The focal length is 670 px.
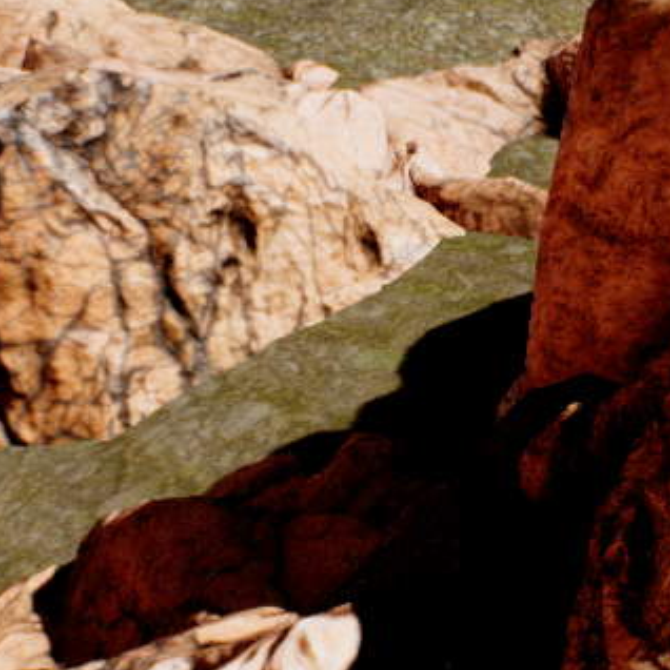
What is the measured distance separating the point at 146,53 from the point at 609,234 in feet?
100

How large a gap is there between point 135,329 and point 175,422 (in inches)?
100

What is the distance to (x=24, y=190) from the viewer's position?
57.7ft

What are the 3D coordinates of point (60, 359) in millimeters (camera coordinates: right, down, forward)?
(-6306, 546, 17528)

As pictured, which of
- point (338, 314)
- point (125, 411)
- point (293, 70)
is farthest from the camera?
point (293, 70)

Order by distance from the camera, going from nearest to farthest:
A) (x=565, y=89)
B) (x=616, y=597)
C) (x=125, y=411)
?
1. (x=616, y=597)
2. (x=125, y=411)
3. (x=565, y=89)

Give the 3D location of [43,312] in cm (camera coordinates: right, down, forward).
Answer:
(-669, -55, 1754)

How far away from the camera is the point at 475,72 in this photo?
3156 centimetres

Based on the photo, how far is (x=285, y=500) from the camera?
42.7ft

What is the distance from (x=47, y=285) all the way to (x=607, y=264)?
14740 mm

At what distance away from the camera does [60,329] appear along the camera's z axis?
17.5 metres

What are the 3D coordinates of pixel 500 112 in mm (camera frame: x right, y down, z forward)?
(7903, -10562, 30835)

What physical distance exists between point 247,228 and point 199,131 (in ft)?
9.13

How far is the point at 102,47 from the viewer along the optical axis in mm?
32136

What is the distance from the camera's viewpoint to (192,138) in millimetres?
18525

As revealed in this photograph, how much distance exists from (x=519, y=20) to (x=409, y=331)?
1210 inches

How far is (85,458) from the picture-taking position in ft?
55.2

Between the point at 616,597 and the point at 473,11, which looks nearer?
the point at 616,597

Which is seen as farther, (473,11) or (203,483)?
(473,11)

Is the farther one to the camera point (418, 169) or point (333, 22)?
point (333, 22)

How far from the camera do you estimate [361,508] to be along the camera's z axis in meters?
12.2

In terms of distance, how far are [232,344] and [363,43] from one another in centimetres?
2626

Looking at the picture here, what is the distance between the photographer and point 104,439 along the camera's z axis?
17.3 m
